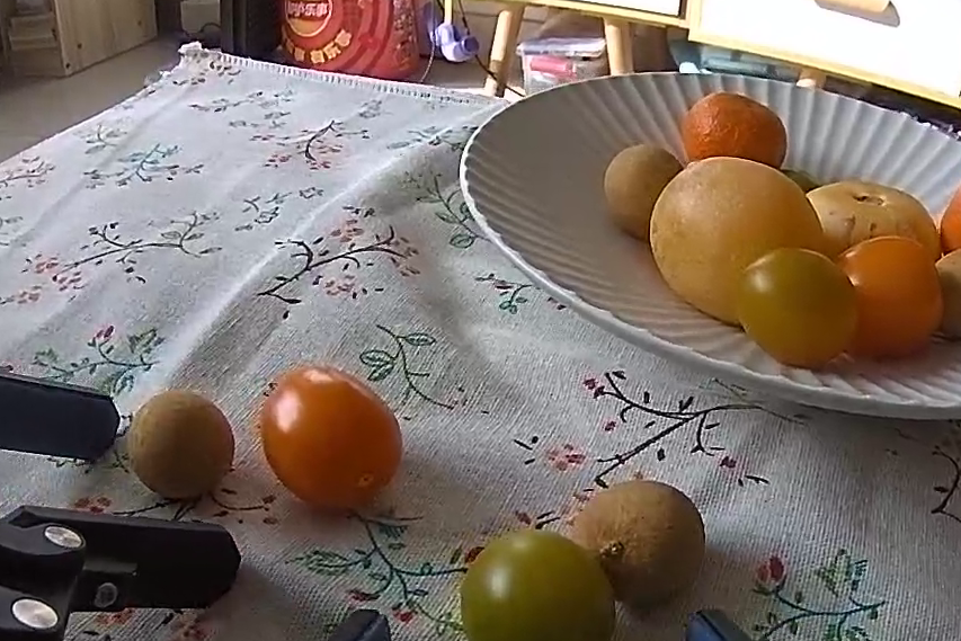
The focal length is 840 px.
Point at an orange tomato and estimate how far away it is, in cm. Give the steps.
Pixel: (328, 434)
Opposite edges: (282, 483), (373, 392)
Size in the image = sqrt((373 - 282)^2 + (483 - 392)^2) = 129 px
Physical size: about 2.8 cm
Depth = focal length * physical size / size in the image = 840 * 2.8 / 129 = 18.2 cm
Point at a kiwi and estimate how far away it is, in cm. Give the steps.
Pixel: (647, 536)
Opposite edges: (605, 489), (687, 590)
Size in the image = sqrt((687 - 605)^2 + (590 - 489)^2) = 130 px
Physical size: about 2.6 cm
Depth = focal length * physical size / size in the image = 840 * 2.6 / 130 = 16.8 cm
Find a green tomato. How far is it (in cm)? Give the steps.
Pixel: (534, 591)
Opposite edges: (468, 639), (602, 572)
Size in the image = sqrt((602 - 468)^2 + (639 - 572)^2) = 150 px
Physical size: about 2.7 cm
Depth = focal length * physical size / size in the image = 840 * 2.7 / 150 = 15.1 cm
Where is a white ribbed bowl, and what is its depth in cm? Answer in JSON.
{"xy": [534, 165], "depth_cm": 26.0}
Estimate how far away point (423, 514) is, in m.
0.189
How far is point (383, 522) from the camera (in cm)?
18.6
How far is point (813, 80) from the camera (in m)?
1.008
